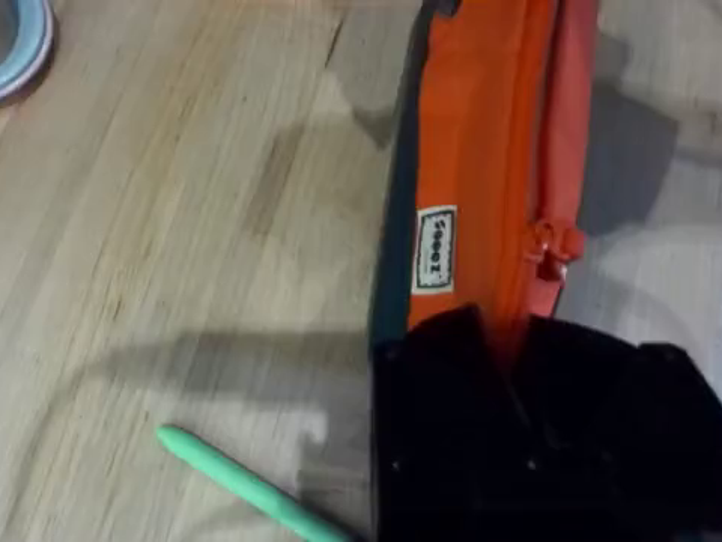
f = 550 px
Distance of the spot at (221, 464) from the lens? Use centimeters. Digits only.
Answer:
23.3
Need depth of the spot at (325, 468) from the camera. Use centimeters. Digits only.
Answer:
24.3
What's the camera depth reading for the light green pen @ (247, 487)? Use centimeters. Digits only.
Answer:
23.1
Say how far the light green pen @ (247, 487) is from the spot at (579, 68). Use centimeters. Digits only.
Answer:
21.5
How far off is the spot at (221, 464) from the spot at (44, 324)? Use centimeters. Digits only.
Answer:
10.3
please estimate depth for the spot at (44, 324)
Use centimeters. Digits only.
Answer:
24.7
